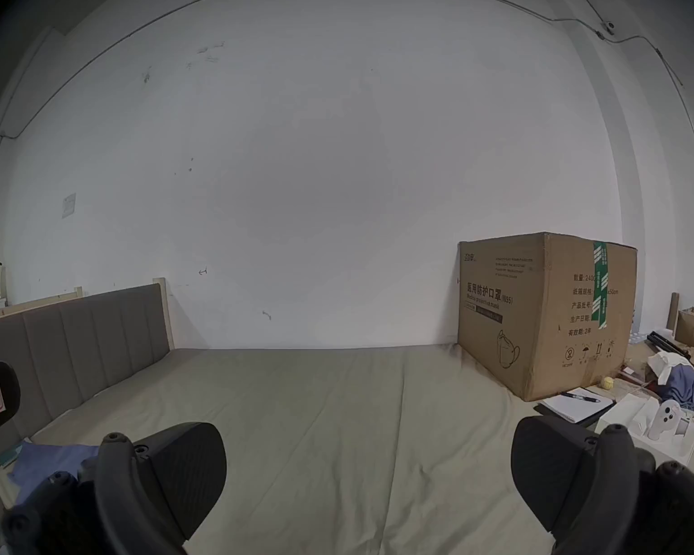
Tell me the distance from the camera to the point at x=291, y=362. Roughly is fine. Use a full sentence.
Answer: From the viewpoint of this photo, the point at x=291, y=362 is 1.01 metres away.
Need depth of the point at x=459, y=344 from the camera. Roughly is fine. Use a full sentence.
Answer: The camera sees the point at x=459, y=344 at a depth of 1.16 metres.
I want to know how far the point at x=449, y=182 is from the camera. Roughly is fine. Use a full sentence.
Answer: The point at x=449, y=182 lies at roughly 1.14 metres from the camera.
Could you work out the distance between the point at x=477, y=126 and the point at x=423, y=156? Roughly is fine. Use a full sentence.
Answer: The actual distance between the point at x=477, y=126 and the point at x=423, y=156 is close to 0.38 metres.
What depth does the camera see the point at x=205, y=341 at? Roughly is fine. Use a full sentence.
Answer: Along the camera's viewing axis, the point at x=205, y=341 is 1.20 metres out.
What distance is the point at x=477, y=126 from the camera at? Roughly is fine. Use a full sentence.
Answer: The point at x=477, y=126 is at a depth of 1.11 metres.
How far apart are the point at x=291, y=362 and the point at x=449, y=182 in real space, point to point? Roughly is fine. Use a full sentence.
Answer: The distance separating the point at x=291, y=362 and the point at x=449, y=182 is roughly 1.10 metres.
